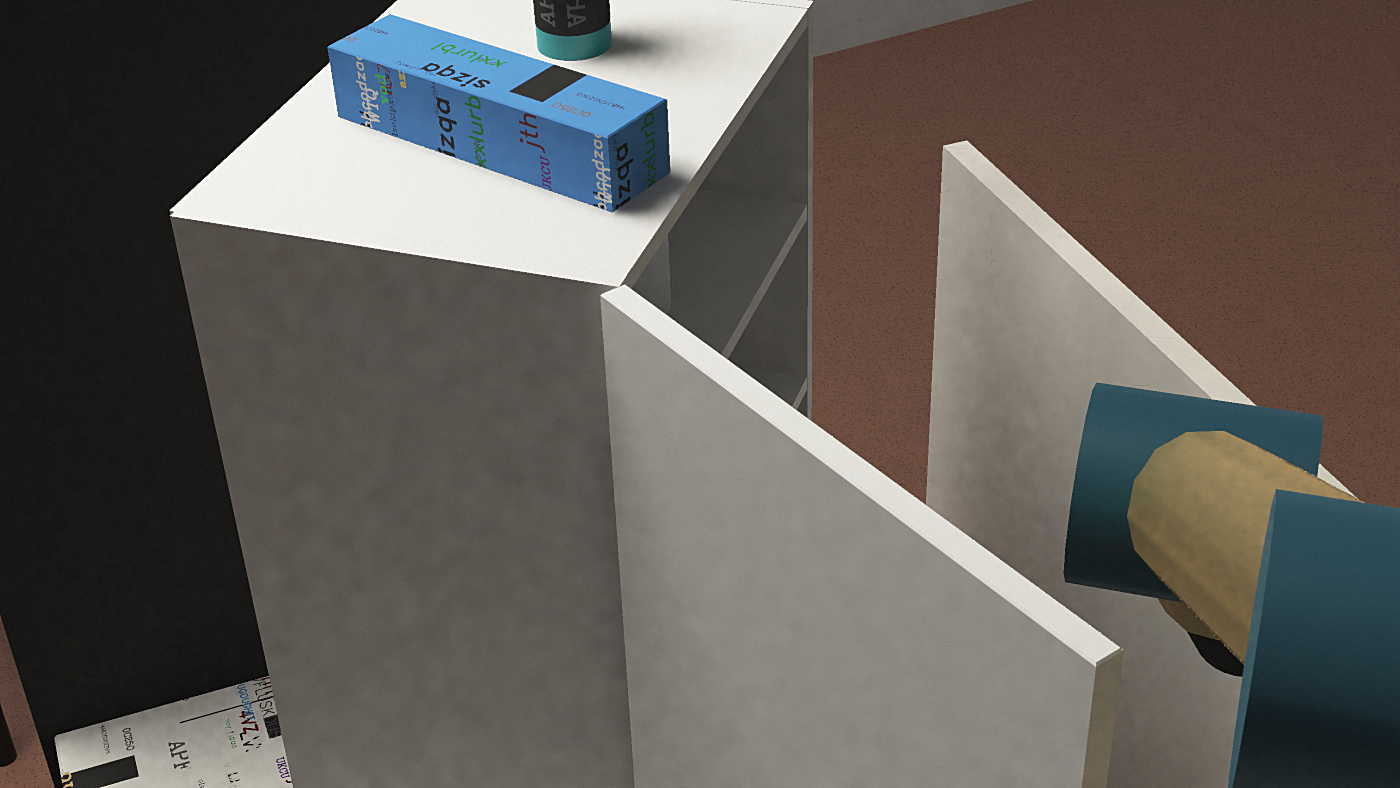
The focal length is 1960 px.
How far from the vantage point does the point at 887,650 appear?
80.3cm

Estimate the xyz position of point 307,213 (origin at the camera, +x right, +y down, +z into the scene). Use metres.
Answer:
(-0.193, -0.089, 0.963)

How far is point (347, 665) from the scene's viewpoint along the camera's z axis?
111.5 centimetres

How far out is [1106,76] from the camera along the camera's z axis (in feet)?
11.69

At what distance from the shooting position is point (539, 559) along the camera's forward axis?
101.6cm

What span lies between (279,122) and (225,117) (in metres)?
0.19

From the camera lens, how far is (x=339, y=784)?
1181 millimetres

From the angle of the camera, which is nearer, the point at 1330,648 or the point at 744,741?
the point at 1330,648

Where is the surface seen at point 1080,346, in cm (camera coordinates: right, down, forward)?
(25.9, -3.2, 133.3)

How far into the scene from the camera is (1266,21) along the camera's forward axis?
372.9 cm

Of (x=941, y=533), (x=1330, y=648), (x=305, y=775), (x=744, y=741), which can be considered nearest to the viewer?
(x=1330, y=648)

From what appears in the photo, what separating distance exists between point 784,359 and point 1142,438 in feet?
1.32

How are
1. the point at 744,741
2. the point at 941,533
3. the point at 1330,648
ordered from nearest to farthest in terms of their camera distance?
the point at 1330,648 < the point at 941,533 < the point at 744,741

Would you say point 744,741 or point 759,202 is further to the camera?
point 759,202

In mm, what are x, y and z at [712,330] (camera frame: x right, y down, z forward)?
(7, -36, 1103)

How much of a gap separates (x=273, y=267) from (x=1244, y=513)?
1.585 ft

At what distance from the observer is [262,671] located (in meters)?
1.46

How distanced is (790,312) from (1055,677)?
1.901 feet

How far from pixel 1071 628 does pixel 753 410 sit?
178 mm

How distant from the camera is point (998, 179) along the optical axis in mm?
1417

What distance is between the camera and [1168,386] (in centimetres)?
123.6

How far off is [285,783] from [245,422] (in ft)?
1.43

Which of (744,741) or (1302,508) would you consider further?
(744,741)
